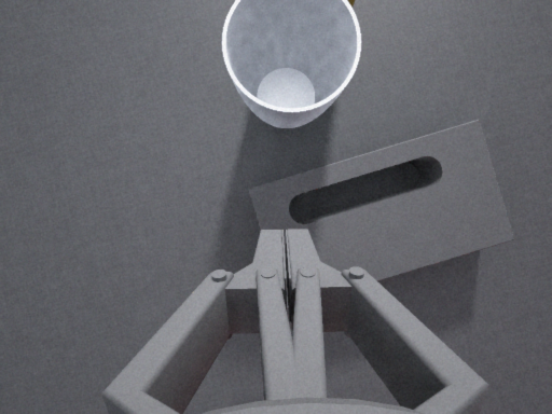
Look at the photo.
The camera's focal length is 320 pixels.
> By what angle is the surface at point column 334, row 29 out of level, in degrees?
86
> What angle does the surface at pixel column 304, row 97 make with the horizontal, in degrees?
0
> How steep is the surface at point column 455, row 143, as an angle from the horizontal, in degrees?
0
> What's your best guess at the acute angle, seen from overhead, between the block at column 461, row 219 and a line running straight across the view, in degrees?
17
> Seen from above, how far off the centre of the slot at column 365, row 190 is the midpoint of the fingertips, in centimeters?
4.7
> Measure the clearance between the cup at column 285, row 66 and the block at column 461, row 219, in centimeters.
2.2
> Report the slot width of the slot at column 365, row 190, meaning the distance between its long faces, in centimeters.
1.5
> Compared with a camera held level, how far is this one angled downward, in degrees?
90
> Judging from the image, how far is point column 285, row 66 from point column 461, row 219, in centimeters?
12.0
